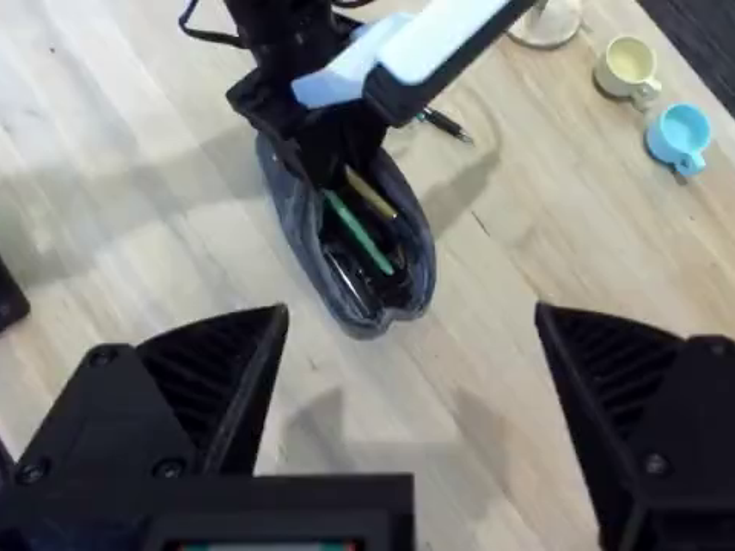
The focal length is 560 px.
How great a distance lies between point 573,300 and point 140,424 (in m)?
0.482

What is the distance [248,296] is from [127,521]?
0.426m

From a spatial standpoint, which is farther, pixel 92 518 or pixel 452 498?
pixel 452 498

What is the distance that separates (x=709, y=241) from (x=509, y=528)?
355mm

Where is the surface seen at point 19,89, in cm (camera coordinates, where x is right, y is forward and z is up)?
(-32.6, 54.6, 17.5)

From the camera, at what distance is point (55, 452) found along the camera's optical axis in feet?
0.394

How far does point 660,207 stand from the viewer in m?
0.564

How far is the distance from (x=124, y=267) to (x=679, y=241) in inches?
21.29

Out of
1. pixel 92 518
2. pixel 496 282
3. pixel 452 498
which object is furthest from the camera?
pixel 496 282

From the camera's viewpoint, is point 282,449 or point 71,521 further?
point 282,449

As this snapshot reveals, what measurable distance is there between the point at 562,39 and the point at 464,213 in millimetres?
229

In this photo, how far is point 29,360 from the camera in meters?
0.497

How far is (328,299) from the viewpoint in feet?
1.639

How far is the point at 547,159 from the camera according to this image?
567mm

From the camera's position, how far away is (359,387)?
0.509 m

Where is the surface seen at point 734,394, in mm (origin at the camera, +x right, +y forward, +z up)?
(82, 121, -27)

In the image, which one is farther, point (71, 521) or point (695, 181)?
point (695, 181)

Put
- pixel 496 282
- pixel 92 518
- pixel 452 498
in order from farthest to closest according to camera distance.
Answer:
1. pixel 496 282
2. pixel 452 498
3. pixel 92 518

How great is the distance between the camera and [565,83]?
0.587 meters

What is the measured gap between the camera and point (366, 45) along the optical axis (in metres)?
0.289

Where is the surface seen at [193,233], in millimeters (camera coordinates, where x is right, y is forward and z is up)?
(-159, 528, 39)

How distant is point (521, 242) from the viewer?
54.6cm

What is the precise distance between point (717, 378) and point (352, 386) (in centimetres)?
40.2
